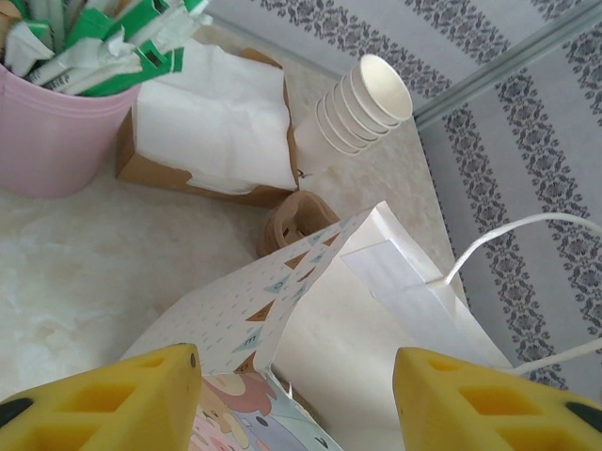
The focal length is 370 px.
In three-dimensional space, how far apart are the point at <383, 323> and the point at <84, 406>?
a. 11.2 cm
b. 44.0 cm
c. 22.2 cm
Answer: c
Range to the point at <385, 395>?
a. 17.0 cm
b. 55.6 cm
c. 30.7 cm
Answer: c
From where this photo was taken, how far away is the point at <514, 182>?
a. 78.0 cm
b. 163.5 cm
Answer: a
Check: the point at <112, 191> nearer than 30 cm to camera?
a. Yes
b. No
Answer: b
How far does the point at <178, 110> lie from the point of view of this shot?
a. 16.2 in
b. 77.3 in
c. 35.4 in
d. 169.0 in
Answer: a
